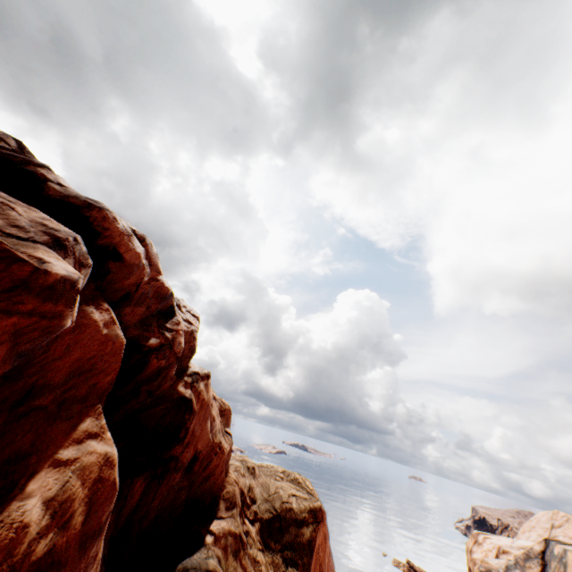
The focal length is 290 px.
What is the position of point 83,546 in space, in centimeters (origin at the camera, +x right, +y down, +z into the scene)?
(-403, 518, 569)

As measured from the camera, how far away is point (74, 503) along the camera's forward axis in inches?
215

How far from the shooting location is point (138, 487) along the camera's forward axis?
9602mm

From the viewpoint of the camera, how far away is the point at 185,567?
32.3ft

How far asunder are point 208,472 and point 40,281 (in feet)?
44.4

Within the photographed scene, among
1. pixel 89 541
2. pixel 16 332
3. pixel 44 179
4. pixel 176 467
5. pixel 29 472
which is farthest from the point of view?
pixel 176 467

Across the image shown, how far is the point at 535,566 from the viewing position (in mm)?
21109

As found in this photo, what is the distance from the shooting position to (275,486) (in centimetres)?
1912

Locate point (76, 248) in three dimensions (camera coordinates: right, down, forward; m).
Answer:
(-4.22, -0.75, 5.75)

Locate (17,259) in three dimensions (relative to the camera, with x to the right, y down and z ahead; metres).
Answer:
(-3.59, -0.35, 3.82)

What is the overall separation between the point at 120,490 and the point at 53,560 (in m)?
4.90

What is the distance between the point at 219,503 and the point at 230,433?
4412 millimetres

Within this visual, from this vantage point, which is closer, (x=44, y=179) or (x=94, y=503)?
(x=94, y=503)

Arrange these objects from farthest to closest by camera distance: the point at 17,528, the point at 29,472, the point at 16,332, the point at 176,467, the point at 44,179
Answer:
1. the point at 176,467
2. the point at 44,179
3. the point at 29,472
4. the point at 17,528
5. the point at 16,332

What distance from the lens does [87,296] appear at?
6688 mm

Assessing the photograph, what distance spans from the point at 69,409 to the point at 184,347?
22.6ft

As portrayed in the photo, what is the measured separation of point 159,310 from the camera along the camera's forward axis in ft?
39.2

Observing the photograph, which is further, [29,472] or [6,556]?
[29,472]

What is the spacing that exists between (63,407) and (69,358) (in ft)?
3.91

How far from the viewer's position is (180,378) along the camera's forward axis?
12.4 meters

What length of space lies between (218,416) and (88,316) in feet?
43.0

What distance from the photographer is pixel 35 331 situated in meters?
4.32

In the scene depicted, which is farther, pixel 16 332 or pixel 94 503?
pixel 94 503
